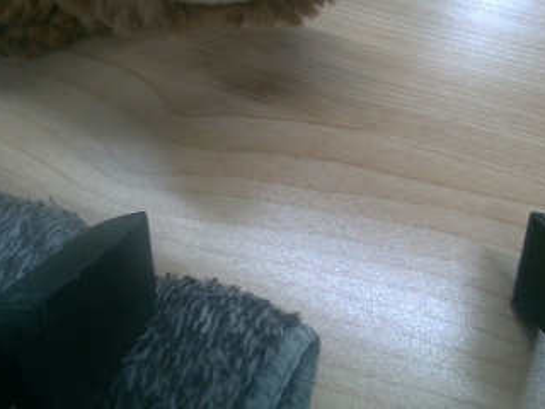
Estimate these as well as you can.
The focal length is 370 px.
Let me know whether point (384, 176) is farther from the camera than 7.3cm.
Options: Yes | No
Yes
the depth at point (89, 322)?
Options: 6.0cm | 10.7cm
6.0cm
is point (334, 287) closer than 22cm to the camera
Options: Yes | No
Yes
Guess how far point (476, 72) is from the lens.
Options: 60.2cm | 12.8cm | 27.8cm
12.8cm
Is point (186, 336) nearer than 10cm to the camera or not?
Options: No | Yes
Yes
How much more depth does point (87, 74) have than point (288, 162)?
Options: 2.3cm | 4.8cm
2.3cm
